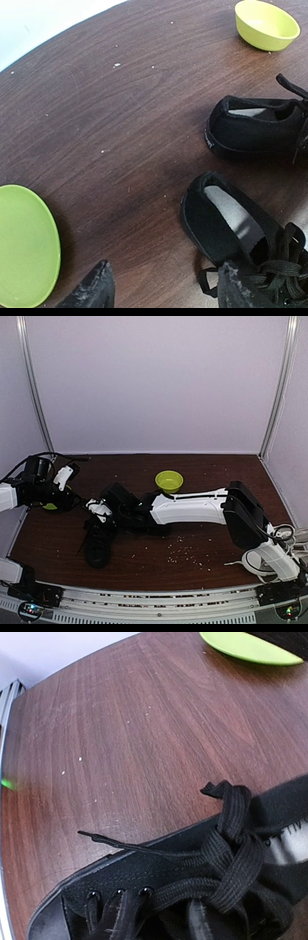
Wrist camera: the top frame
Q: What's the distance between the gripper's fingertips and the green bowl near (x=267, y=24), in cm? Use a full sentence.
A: The separation between the fingertips and the green bowl near (x=267, y=24) measures 41.2 centimetres.
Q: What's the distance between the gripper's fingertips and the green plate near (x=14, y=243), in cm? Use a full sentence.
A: The separation between the fingertips and the green plate near (x=14, y=243) measures 22.1 centimetres.
